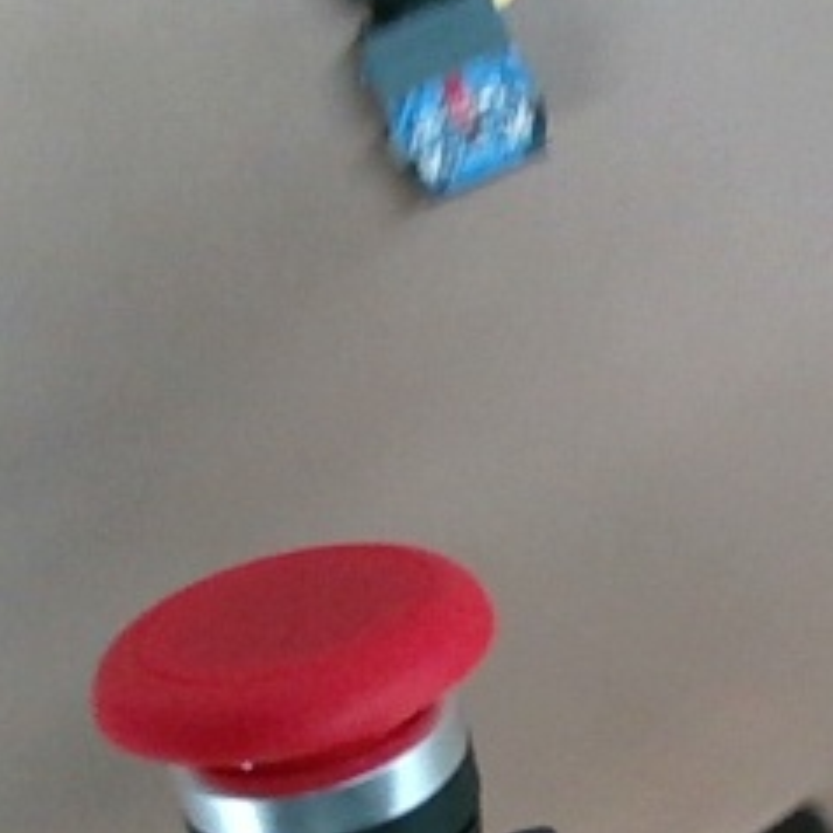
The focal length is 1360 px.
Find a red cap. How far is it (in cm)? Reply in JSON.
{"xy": [302, 666], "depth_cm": 12.7}
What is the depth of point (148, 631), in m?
0.139
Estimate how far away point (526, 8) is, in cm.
32.8
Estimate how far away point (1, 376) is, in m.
0.358
